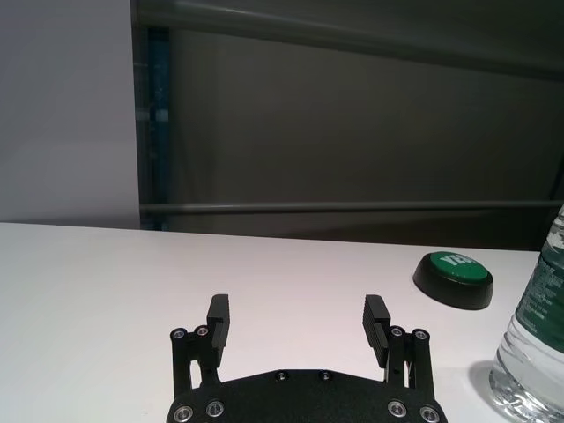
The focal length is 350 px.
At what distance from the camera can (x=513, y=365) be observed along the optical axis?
0.839ft

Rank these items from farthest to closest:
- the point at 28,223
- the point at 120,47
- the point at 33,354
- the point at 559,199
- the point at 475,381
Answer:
1. the point at 559,199
2. the point at 28,223
3. the point at 120,47
4. the point at 475,381
5. the point at 33,354

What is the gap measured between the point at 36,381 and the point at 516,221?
1.42 m

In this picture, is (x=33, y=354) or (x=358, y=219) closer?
(x=33, y=354)

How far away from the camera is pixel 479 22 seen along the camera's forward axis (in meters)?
0.90

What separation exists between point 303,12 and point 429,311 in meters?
0.70

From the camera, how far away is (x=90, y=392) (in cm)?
24.1

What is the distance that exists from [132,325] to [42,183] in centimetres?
28.7

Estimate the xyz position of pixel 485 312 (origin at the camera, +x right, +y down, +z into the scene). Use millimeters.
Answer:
(232, 114, 385)

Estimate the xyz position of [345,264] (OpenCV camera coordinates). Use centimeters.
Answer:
(8.7, 7.1, 45.4)

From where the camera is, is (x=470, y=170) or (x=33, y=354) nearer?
(x=33, y=354)

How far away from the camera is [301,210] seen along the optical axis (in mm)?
784

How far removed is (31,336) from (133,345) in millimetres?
84

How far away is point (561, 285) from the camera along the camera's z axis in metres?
0.22

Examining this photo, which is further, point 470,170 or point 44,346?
point 470,170

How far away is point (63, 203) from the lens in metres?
0.48

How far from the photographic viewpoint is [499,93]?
998 mm

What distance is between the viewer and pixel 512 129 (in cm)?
105.4

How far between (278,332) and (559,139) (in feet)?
4.10

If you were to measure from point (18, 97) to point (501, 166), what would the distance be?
1238 millimetres

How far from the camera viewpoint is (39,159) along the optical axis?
17.88 inches

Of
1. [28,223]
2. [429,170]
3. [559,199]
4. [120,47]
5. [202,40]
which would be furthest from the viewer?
[559,199]

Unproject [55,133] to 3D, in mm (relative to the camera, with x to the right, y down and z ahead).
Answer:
(-292, -101, 446)
